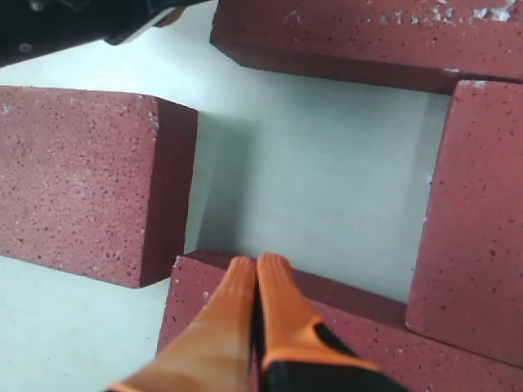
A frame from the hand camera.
<question>In the direction the gripper is pointing, how far off is the brick at pixel (96, 163)?</question>
<answer>Roughly 142 millimeters</answer>
<question>What lateral offset separates the brick at pixel (96, 163) from the gripper's fingertips?</question>
<answer>Left 101 millimeters</answer>
